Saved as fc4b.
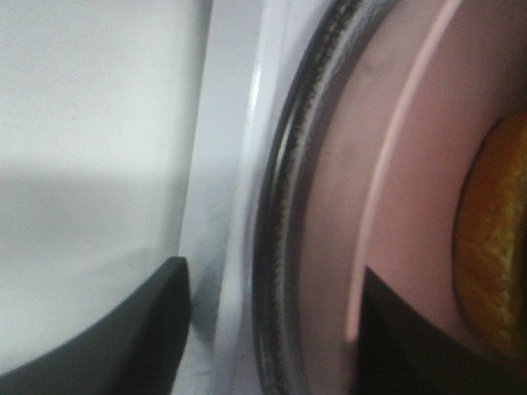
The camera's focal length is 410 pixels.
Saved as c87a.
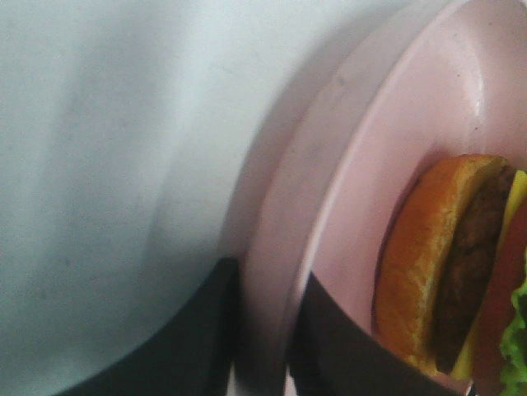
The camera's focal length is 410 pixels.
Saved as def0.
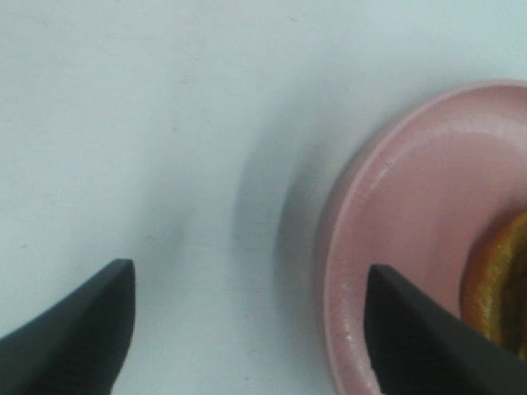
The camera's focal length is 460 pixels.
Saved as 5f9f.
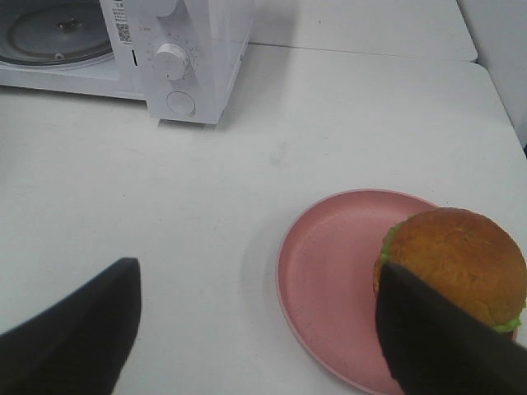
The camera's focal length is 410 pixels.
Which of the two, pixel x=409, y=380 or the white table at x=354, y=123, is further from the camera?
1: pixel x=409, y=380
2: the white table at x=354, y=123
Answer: 2
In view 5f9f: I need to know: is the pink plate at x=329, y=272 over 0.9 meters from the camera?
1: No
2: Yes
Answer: 1
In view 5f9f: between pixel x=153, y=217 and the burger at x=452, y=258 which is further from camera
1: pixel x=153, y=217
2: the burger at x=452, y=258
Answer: 1
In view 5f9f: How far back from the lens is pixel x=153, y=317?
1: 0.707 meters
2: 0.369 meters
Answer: 2
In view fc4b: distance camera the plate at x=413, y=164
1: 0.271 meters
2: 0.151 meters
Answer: 2
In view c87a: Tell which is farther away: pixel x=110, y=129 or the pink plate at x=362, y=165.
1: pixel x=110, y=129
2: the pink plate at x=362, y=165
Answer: 2
